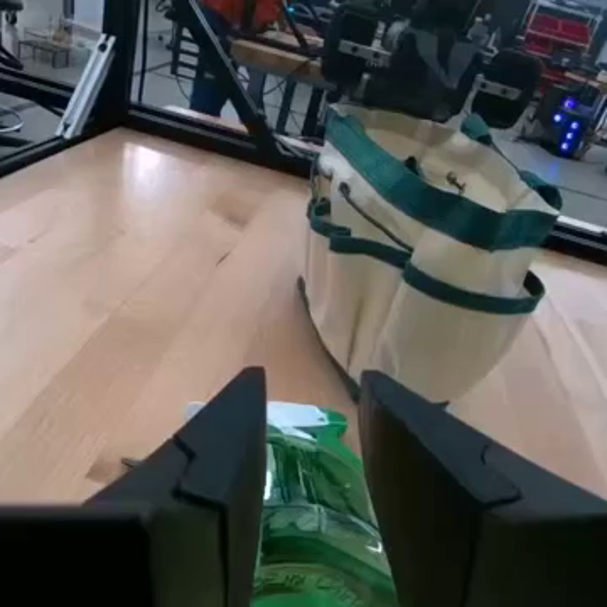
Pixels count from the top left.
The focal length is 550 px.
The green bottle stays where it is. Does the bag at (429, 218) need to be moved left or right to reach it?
left

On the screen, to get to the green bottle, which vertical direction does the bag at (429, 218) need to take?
down

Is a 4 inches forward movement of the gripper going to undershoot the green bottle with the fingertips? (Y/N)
N

